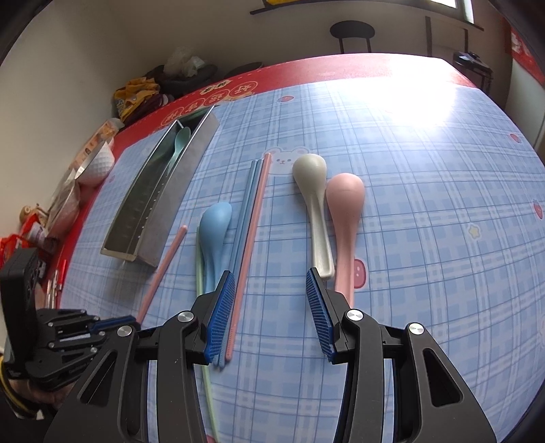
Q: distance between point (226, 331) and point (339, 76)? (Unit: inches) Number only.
18.1
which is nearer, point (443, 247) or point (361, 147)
point (443, 247)
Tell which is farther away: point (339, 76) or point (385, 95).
point (339, 76)
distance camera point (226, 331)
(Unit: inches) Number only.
6.3
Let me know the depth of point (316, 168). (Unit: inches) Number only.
7.8
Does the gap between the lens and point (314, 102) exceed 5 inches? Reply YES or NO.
YES
